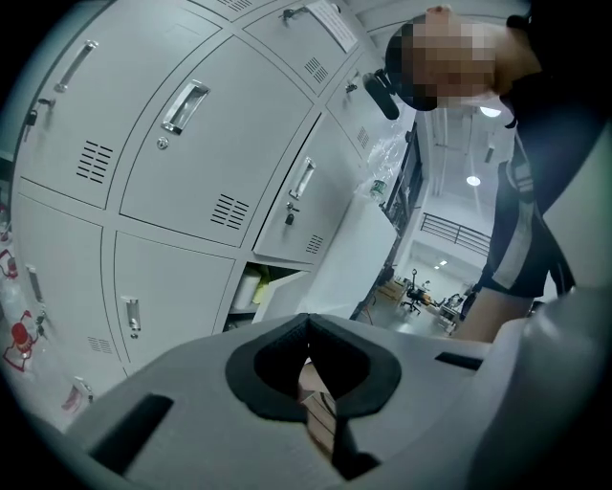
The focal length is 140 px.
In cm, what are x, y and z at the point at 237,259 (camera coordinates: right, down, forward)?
(-16.7, 3.7, 33.4)

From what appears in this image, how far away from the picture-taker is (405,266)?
4053mm

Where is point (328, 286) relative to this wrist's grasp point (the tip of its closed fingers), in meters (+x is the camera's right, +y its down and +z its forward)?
(0.087, 0.123, 0.480)

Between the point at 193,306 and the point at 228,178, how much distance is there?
31.5 centimetres

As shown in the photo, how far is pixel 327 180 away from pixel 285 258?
27.1 centimetres

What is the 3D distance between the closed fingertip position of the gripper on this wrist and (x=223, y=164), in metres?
0.297

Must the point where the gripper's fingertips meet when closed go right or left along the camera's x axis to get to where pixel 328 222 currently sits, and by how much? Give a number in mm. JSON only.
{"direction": "right", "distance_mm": 71}

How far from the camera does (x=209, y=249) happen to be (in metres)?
0.280

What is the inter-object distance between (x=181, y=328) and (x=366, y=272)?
0.808m

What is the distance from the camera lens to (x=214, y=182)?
239mm

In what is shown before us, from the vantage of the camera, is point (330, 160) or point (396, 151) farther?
point (396, 151)

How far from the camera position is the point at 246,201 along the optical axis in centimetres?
29.6

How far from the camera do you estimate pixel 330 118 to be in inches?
13.08

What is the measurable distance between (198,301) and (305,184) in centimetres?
40.8

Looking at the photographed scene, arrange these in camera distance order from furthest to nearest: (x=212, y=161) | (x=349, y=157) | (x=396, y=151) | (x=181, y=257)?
(x=396, y=151), (x=349, y=157), (x=181, y=257), (x=212, y=161)

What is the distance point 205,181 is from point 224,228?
0.340 feet

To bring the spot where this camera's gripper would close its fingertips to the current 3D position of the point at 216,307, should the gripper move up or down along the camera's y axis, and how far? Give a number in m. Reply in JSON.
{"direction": "down", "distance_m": 0.117}

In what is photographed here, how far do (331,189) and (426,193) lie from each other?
533.0 cm

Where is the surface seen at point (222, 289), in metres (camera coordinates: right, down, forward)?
(-0.214, 0.115, 0.331)

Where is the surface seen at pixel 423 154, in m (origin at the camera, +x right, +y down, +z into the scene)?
(3.380, -2.608, 3.069)

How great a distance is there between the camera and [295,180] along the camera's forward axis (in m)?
0.339

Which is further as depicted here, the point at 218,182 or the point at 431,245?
the point at 431,245

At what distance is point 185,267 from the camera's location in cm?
25.4

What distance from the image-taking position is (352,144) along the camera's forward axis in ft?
1.406

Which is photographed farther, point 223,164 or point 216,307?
point 216,307

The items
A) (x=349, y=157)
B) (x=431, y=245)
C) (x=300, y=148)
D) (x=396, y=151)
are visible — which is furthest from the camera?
(x=431, y=245)

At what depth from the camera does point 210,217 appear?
0.260 meters
